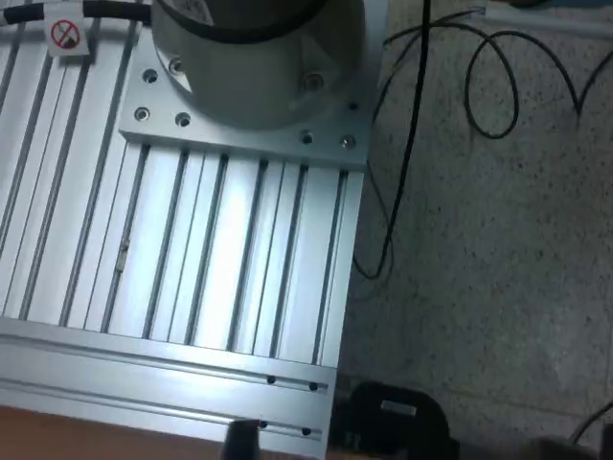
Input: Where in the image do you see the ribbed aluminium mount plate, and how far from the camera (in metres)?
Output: (192, 259), 0.416 m
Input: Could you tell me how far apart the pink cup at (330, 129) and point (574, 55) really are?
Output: I can't answer that: there isn't a pink cup in the photo.
